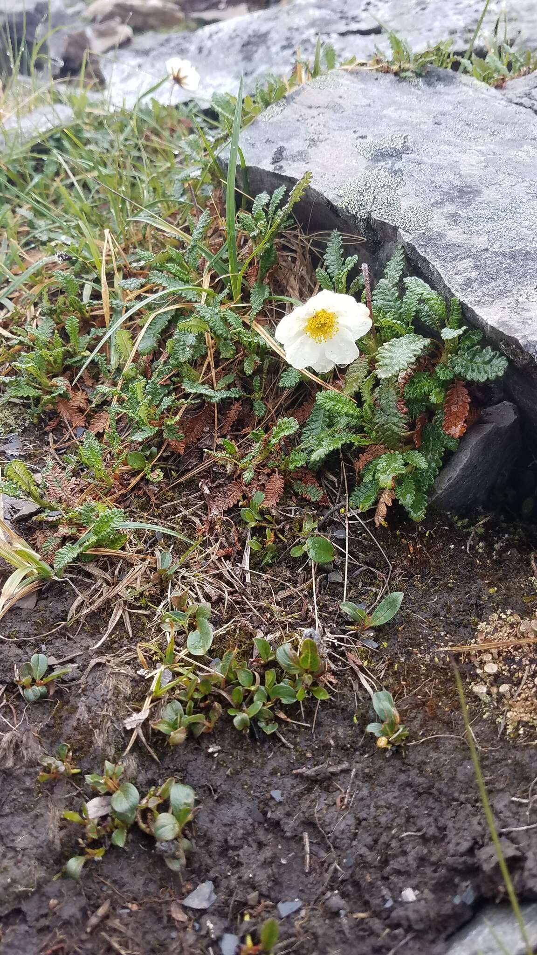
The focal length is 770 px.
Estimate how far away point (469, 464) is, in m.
0.254
